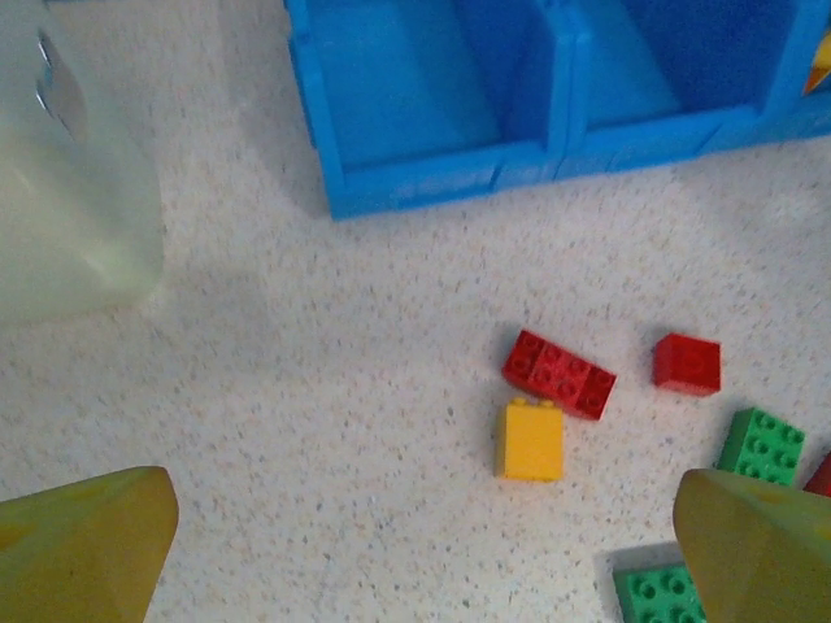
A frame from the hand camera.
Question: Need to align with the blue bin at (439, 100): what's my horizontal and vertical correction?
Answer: Roughly 11 mm right and 40 mm up.

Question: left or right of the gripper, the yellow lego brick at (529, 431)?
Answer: Right!

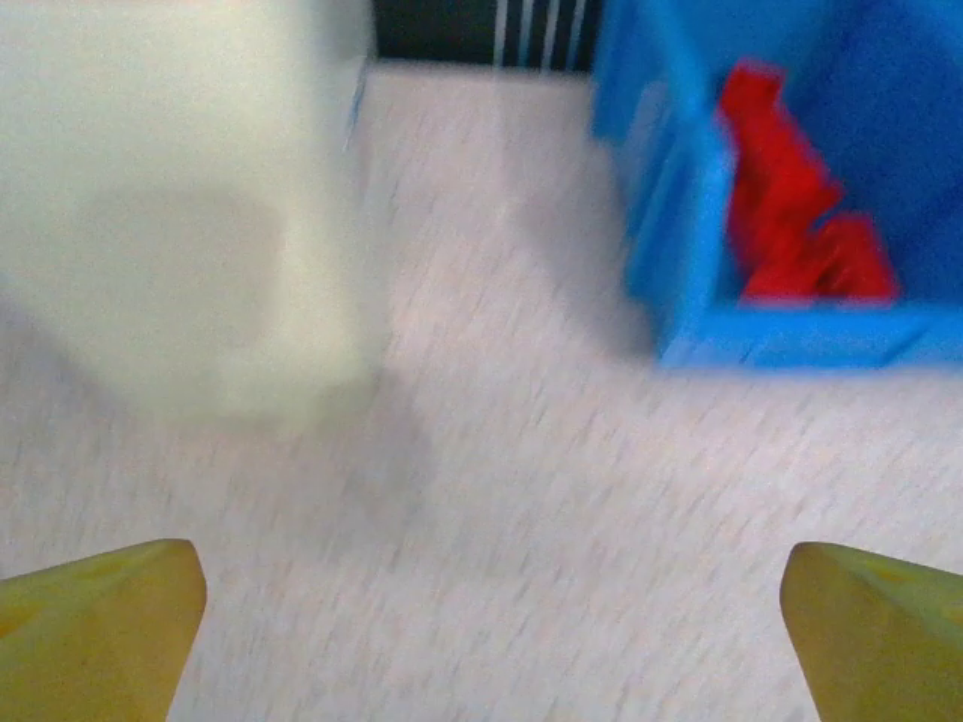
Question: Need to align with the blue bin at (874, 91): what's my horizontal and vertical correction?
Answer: Roughly 199 mm right and 61 mm up.

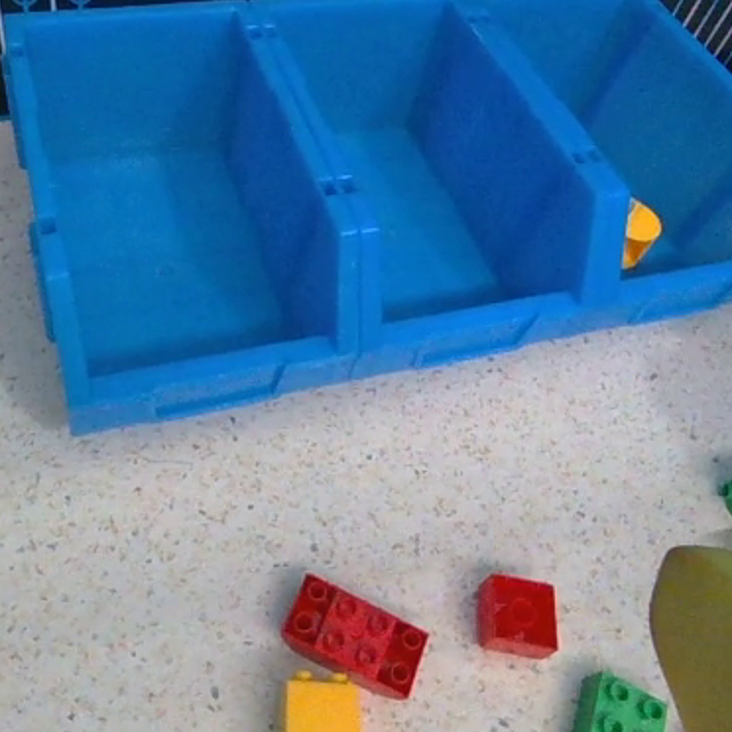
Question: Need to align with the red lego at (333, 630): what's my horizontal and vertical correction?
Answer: Roughly 30 mm right and 220 mm down.

